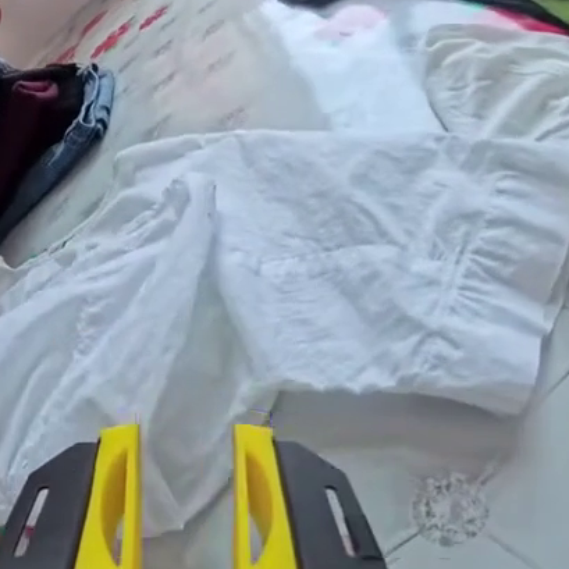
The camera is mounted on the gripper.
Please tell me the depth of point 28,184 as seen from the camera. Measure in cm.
56.1
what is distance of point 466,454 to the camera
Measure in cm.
16.7
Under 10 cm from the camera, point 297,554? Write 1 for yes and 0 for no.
1
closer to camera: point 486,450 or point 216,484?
point 486,450
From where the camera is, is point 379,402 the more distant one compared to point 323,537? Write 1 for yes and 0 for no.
1
